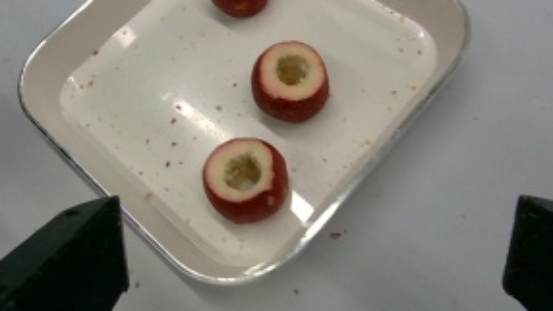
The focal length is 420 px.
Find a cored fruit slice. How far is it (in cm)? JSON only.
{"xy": [244, 169], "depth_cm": 15.3}
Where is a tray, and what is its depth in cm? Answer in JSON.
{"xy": [136, 76], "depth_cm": 19.3}
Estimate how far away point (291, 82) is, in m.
0.16
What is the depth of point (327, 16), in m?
0.19
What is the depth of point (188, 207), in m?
0.17
